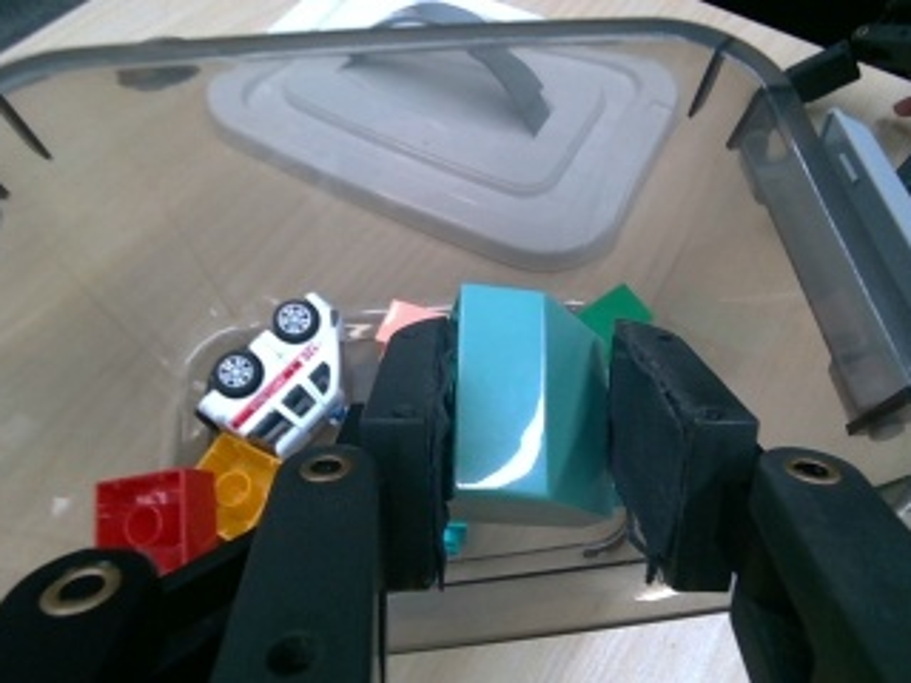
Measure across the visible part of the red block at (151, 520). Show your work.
True size: about 3.5 cm
Edges: (98, 520), (214, 520)
Apparent size = 214 - 98 = 116 px
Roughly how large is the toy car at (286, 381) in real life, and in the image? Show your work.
True size: about 5.2 cm
Edges: (233, 432), (341, 330)
Apparent size = sqrt((341 - 233)^2 + (432 - 330)^2) = 149 px
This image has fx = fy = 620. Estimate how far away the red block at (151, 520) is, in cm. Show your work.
Distance = focal length * true size / apparent size = 620 * 3.5 / 116 = 18.7 cm
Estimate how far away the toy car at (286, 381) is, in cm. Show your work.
Distance = focal length * true size / apparent size = 620 * 5.2 / 149 = 21.6 cm
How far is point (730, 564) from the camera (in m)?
0.074
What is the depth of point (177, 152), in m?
0.202
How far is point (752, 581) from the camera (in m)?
0.068
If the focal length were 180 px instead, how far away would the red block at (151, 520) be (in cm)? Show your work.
Distance = focal length * true size / apparent size = 180 * 3.5 / 116 = 5.4 cm
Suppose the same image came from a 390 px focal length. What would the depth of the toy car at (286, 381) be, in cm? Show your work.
Distance = focal length * true size / apparent size = 390 * 5.2 / 149 = 13.6 cm
